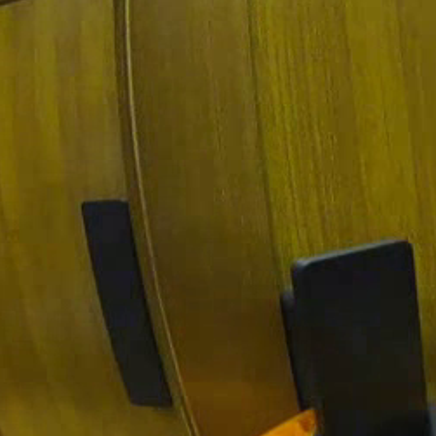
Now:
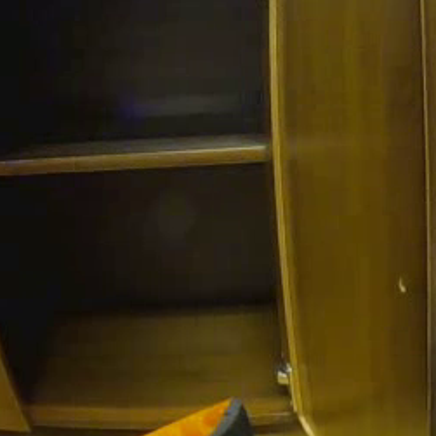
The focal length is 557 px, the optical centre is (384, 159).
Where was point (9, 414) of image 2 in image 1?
out of view
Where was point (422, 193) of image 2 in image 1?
moved
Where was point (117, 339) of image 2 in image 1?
hidden
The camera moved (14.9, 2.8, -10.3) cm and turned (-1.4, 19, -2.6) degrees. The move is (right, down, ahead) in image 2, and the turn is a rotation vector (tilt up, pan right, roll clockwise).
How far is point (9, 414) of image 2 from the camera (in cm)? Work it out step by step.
Same point in image 1: out of view, so can't triangulate
Estimated depth: about 40.0 cm
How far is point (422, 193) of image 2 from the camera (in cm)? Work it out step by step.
Same point in image 1: it moved, so can't triangulate
Estimated depth: about 18.1 cm
